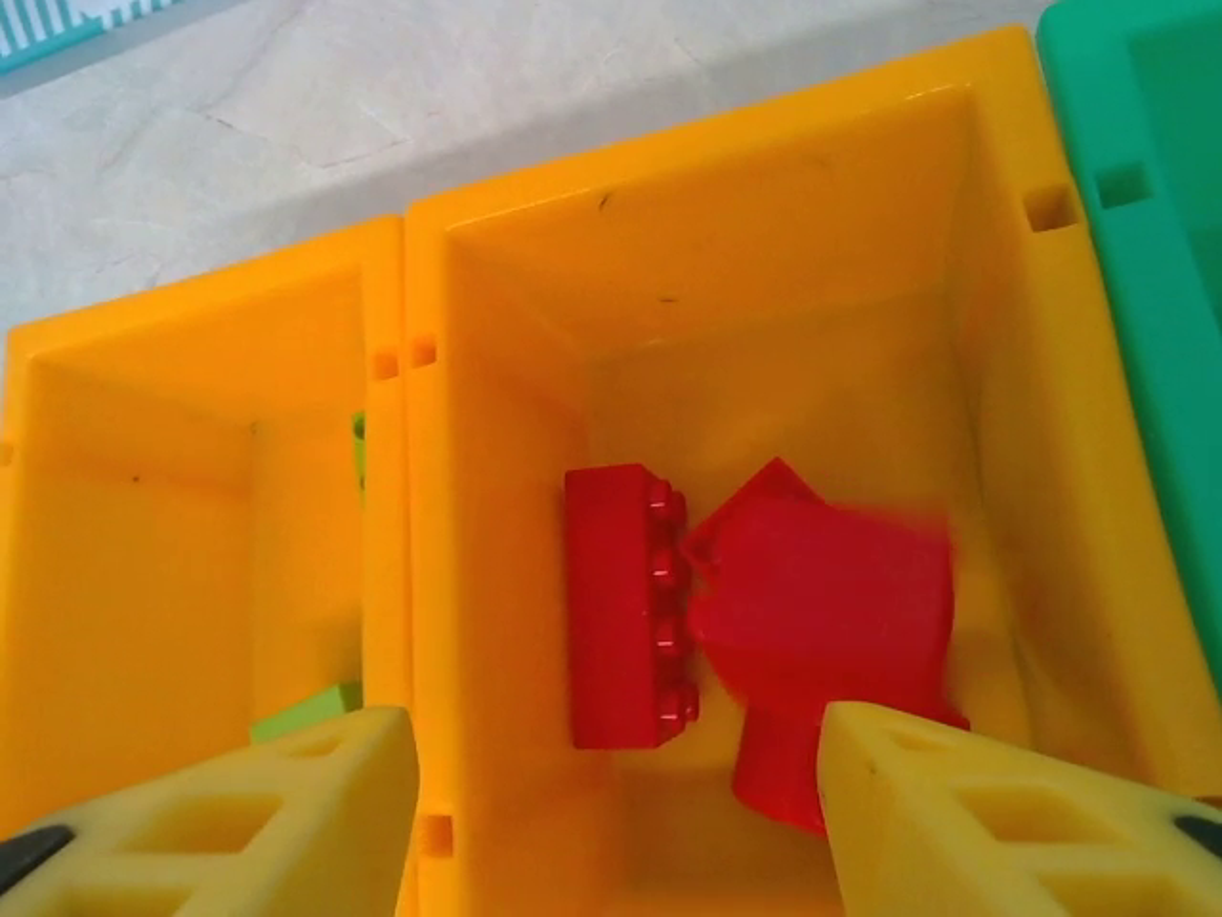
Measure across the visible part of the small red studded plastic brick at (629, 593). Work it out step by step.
Physical size ≈ 6.3 cm
Edge pixels: (624, 465), (636, 747)
Size in the image = sqrt((636 - 624)^2 + (747 - 465)^2) = 282 px
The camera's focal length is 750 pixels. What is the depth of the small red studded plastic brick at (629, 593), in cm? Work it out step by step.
Depth = focal length * physical size / size in the image = 750 * 6.3 / 282 = 16.8 cm
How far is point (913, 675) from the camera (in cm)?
13.8
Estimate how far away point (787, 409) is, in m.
0.197
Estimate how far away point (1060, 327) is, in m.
0.112
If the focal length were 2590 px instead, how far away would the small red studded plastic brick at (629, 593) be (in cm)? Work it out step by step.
Depth = focal length * physical size / size in the image = 2590 * 6.3 / 282 = 57.9 cm
